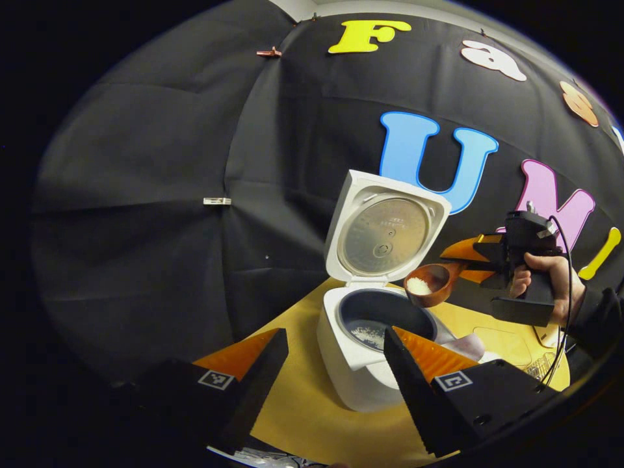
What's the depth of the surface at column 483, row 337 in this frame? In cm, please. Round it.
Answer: 43 cm.
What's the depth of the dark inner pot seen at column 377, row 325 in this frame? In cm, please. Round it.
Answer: 44 cm.
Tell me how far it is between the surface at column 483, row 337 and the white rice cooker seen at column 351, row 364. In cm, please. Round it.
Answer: 57 cm.
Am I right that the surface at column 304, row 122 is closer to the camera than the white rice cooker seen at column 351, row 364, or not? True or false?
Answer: False.
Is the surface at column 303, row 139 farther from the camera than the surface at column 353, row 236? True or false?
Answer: True.
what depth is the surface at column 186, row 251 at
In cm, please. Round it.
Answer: 59 cm.
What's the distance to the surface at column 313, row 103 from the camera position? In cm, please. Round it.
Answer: 57 cm.
